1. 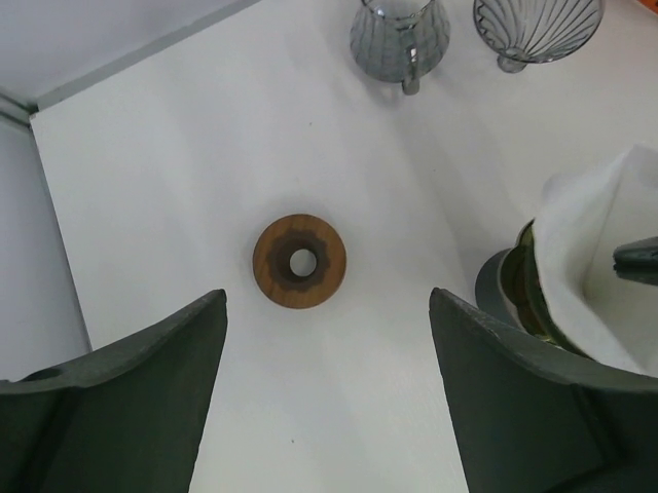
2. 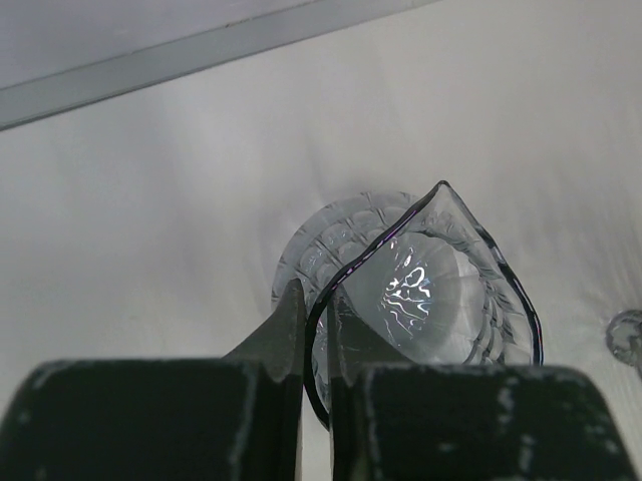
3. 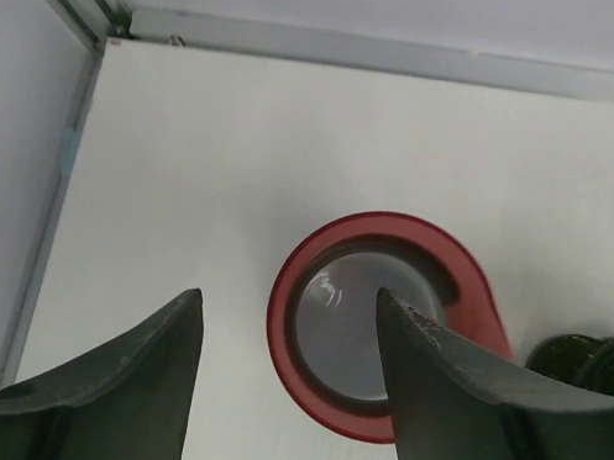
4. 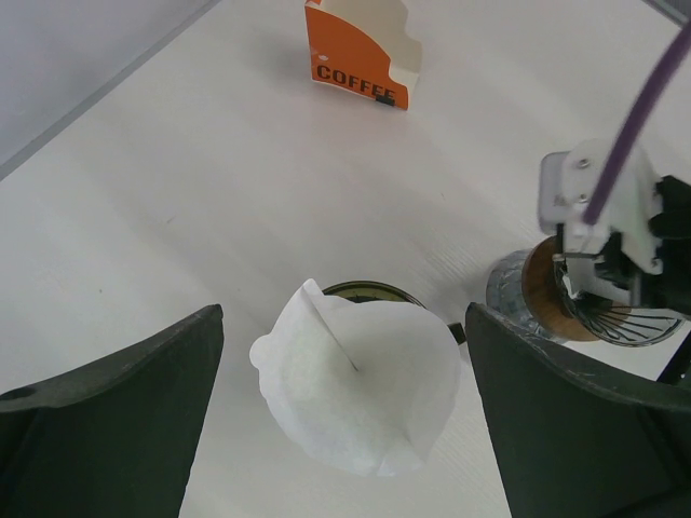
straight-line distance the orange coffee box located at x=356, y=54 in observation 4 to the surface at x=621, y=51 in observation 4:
376 millimetres.
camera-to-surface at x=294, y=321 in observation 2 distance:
102 millimetres.
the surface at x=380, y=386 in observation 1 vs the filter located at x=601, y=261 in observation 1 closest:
The filter located at x=601, y=261 in observation 1.
